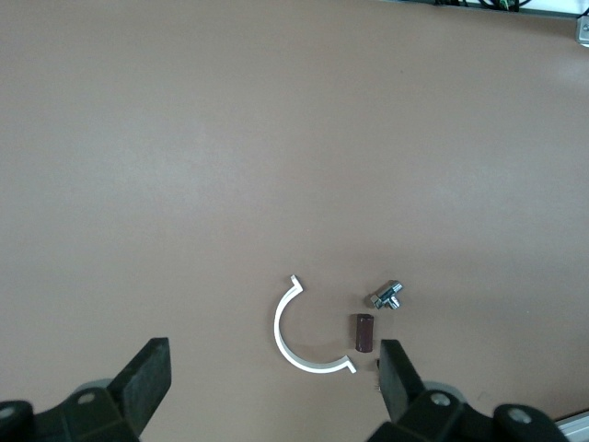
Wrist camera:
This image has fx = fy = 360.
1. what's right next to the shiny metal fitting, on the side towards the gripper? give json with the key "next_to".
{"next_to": "small dark brown block"}
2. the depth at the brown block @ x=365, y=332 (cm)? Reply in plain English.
61.4cm, roughly.
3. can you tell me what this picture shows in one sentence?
a robot gripper's two black fingers are over a plain beige surface with a white curved piece, a small dark brown block and a shiny metal fitting on it.
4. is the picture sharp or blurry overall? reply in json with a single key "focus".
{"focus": "sharp"}
